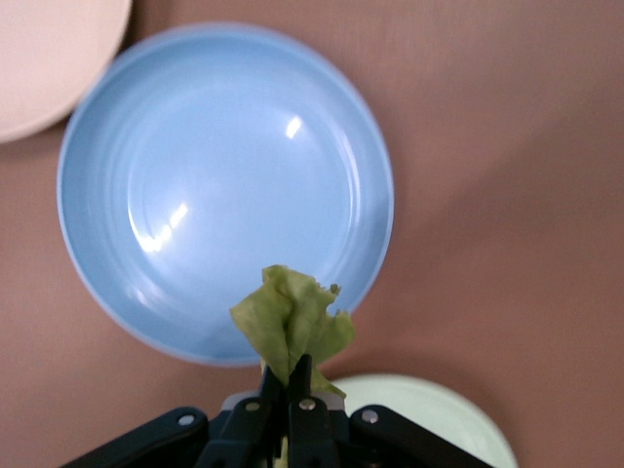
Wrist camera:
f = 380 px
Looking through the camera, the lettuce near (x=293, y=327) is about 14 centimeters away.
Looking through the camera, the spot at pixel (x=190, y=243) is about 24 centimeters away.
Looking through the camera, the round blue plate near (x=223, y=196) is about 24 centimeters away.
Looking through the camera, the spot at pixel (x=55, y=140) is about 24 centimeters away.
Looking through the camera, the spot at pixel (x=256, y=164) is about 23 centimeters away.
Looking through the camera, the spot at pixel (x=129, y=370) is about 26 centimeters away.
